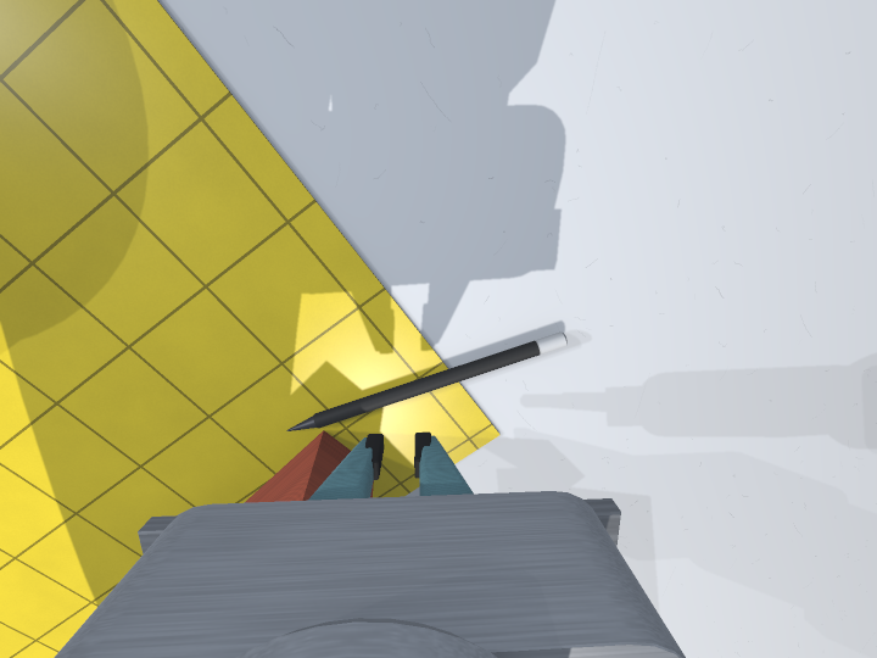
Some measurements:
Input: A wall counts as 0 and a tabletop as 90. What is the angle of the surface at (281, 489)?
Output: 0°
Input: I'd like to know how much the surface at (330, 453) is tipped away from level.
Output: 90°
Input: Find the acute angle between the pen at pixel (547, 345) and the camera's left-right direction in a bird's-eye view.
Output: 18°
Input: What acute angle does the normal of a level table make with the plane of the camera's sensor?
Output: 69°
